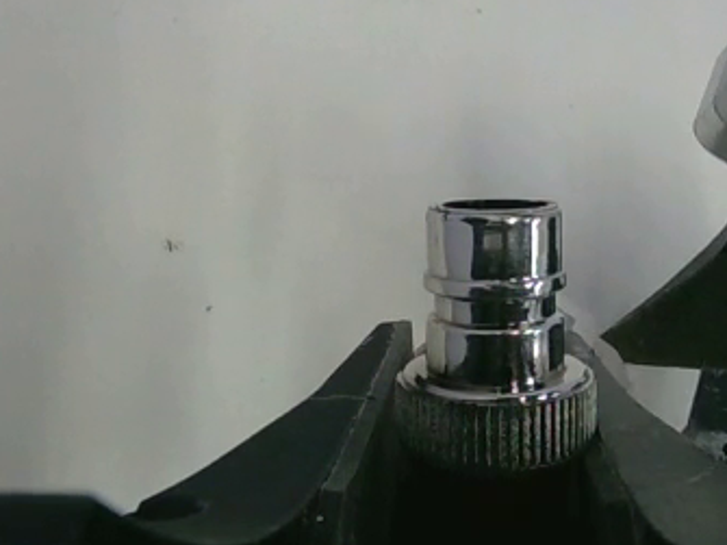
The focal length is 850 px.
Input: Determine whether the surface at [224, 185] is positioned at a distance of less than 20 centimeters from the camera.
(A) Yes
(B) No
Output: B
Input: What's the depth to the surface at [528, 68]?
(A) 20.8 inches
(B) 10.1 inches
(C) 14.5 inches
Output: C
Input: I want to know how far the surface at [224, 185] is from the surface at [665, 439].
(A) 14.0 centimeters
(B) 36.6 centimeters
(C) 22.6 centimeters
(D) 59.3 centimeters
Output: C
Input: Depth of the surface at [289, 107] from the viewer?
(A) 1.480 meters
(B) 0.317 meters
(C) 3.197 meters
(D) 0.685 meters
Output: B
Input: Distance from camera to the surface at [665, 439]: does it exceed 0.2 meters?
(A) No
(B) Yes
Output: A
